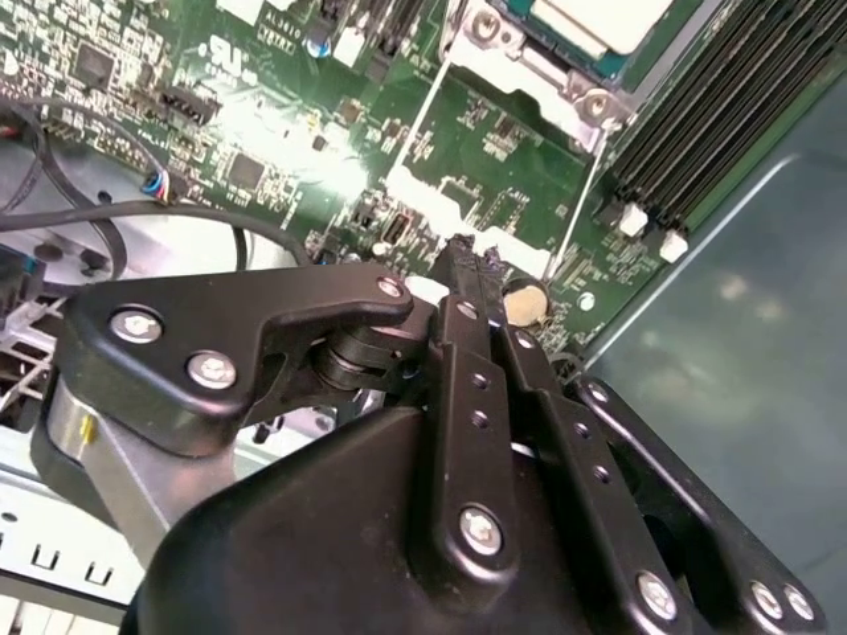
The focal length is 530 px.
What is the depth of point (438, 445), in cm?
7.4
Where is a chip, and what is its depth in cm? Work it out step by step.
Location: (245, 172)
Endpoints: (232, 166), (260, 180)
Apparent size = sqrt((260 - 232)**2 + (180 - 166)**2) = 31 px
Actual size ~ 1.1 cm
Distance = focal length * actual size / apparent size = 530 * 1.1 / 31 = 18.8 cm
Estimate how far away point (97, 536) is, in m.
0.182
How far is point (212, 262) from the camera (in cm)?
23.2
